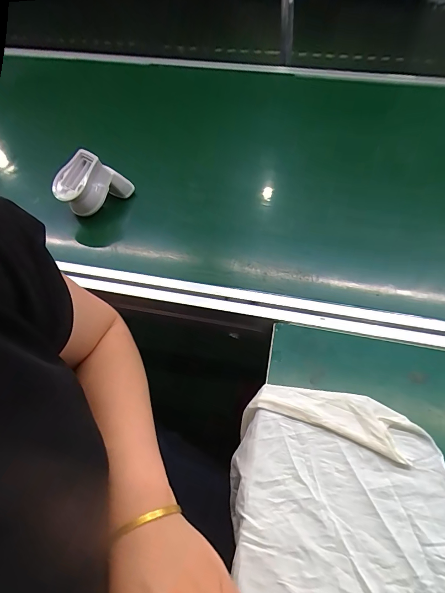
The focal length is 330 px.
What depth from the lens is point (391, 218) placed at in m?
1.411

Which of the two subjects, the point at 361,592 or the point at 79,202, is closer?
the point at 361,592

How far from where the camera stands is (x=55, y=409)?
22.1 centimetres

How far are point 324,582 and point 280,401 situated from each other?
0.151 meters

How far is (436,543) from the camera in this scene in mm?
285

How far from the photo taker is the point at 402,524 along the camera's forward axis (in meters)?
0.292

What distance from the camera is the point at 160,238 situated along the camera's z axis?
117.4 centimetres

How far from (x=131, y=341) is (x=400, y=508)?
32.2cm

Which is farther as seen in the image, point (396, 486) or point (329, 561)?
point (396, 486)

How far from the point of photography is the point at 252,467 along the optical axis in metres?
0.325

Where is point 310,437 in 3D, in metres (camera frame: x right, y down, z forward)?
(0.091, 0.146, 0.340)

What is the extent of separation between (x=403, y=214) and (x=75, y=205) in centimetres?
133.5

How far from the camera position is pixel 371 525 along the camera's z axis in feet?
0.963

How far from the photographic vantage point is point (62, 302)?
0.959ft

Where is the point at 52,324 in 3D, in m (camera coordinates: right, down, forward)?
(-0.141, 0.024, 0.273)

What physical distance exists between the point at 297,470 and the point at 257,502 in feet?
0.161

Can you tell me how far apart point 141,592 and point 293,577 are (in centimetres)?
13.3

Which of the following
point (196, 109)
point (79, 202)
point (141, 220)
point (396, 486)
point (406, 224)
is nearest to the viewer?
point (396, 486)

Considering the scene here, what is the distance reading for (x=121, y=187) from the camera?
55.9 centimetres

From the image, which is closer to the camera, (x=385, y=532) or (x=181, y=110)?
(x=385, y=532)

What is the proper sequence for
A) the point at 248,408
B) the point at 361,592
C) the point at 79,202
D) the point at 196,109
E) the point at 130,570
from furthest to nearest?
the point at 196,109 → the point at 79,202 → the point at 248,408 → the point at 361,592 → the point at 130,570

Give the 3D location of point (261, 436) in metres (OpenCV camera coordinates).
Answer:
(0.041, 0.146, 0.342)

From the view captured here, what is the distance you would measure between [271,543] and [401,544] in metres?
0.113
